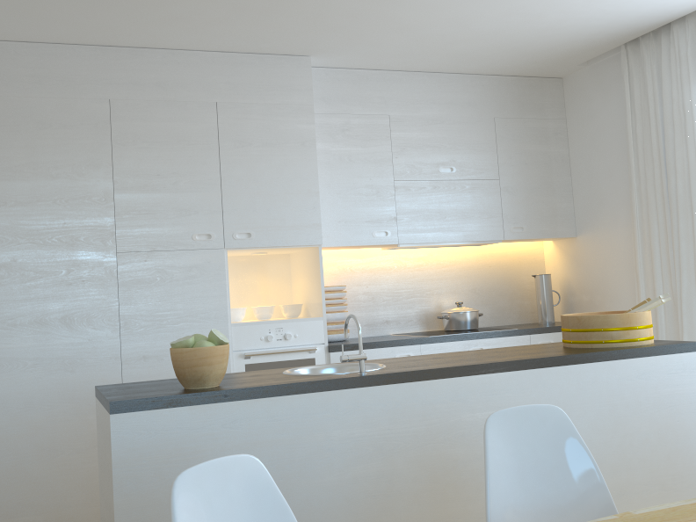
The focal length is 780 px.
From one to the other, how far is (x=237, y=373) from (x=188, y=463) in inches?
25.9

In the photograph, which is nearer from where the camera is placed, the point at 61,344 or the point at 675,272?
the point at 61,344

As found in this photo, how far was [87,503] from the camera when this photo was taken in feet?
13.3

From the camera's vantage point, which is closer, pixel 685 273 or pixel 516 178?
pixel 685 273

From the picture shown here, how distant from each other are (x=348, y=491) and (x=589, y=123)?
11.9 ft

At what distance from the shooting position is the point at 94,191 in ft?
13.6

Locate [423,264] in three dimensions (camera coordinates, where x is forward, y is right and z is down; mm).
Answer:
(5553, 531, 27)

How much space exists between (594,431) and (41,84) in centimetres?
322

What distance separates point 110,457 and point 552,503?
4.39ft

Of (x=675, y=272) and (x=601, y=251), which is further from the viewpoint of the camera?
(x=601, y=251)

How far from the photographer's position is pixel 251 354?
4.42 metres

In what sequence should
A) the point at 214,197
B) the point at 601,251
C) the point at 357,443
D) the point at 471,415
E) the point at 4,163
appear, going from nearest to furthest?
the point at 357,443 → the point at 471,415 → the point at 4,163 → the point at 214,197 → the point at 601,251

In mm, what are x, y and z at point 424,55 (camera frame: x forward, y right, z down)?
(4866, 475, -1285)

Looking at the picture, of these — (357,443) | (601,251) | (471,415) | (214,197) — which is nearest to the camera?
(357,443)

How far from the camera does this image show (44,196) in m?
4.06

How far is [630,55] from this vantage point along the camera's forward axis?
195 inches

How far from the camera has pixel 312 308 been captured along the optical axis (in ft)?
15.8

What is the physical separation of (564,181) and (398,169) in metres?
1.31

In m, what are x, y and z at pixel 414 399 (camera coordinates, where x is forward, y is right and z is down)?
(2.81, 0.24, 0.49)

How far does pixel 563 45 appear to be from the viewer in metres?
4.87

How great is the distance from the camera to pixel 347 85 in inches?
197

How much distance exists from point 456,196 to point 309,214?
3.77 feet

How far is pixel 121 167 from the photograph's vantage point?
422cm
